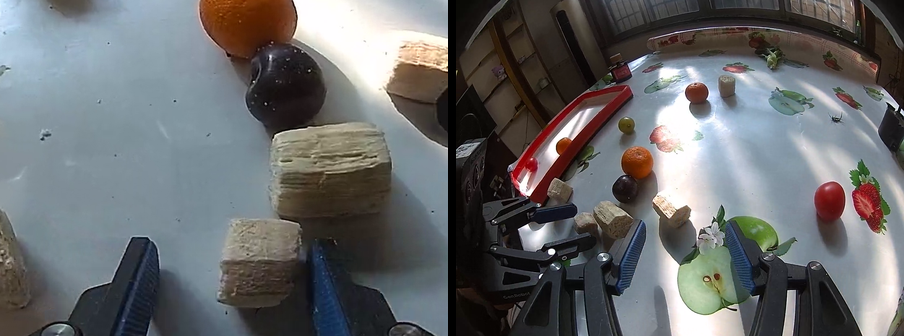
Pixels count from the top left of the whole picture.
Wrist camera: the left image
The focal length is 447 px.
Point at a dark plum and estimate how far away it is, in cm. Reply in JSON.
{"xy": [286, 95], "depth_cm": 13.8}
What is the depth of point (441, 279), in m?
0.127
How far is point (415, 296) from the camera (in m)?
0.124
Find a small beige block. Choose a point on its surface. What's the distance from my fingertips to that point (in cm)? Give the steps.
Where the fingertips would meet: pixel (230, 252), depth ≈ 13.1 cm
Small beige block: pixel (260, 269), depth ≈ 10.7 cm
Ahead = object depth − fingertip depth = 10.7 − 13.1 = -2.4 cm
Right of the fingertips ≈ 0.8 cm
Down from the fingertips ≈ -0.2 cm
Total distance = √(ahead² + right² + down²) = √((-2.4)² + 0.8² + (-0.2)²) = 2.5 cm
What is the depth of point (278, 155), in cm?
12.3
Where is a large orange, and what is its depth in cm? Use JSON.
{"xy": [245, 12], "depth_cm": 14.6}
